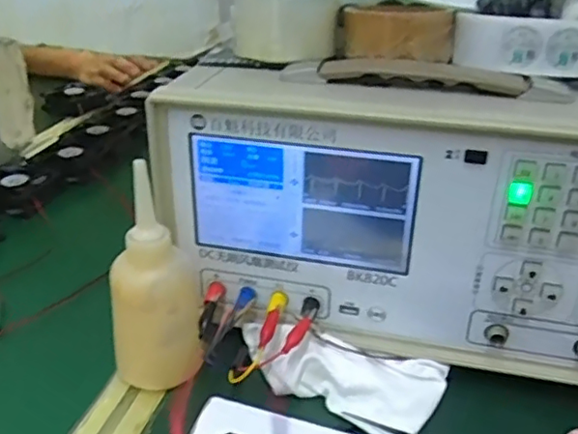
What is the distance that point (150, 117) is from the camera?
410 mm

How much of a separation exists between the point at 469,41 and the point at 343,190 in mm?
146

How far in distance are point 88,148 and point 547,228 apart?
57.3 cm

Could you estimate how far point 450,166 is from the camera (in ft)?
1.256

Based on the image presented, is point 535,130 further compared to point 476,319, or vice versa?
point 476,319

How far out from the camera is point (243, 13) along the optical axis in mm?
460

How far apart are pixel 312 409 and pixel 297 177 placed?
0.534ft

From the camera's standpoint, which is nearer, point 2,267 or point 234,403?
point 234,403

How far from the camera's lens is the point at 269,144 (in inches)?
15.94

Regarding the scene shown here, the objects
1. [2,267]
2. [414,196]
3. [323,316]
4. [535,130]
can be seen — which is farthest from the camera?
[2,267]

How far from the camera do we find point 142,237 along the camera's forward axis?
0.402 metres

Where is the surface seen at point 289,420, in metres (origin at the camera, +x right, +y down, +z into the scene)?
(0.000, 0.132, 0.390)

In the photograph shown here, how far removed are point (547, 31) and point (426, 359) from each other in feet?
0.785

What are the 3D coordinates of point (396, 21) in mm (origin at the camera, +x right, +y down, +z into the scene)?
(77, -139, 429)

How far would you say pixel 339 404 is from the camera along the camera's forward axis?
416 millimetres

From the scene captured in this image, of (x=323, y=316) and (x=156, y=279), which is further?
(x=323, y=316)

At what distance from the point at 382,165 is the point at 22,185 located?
1.508 feet

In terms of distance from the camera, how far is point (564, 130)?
1.134ft

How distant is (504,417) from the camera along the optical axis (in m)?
0.437

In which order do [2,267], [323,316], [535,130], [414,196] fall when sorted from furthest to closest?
[2,267]
[323,316]
[414,196]
[535,130]

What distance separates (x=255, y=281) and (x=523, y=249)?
0.191m

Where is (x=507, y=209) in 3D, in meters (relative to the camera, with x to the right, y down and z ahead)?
(0.138, -0.005, 0.382)

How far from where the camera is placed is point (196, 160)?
0.424 meters
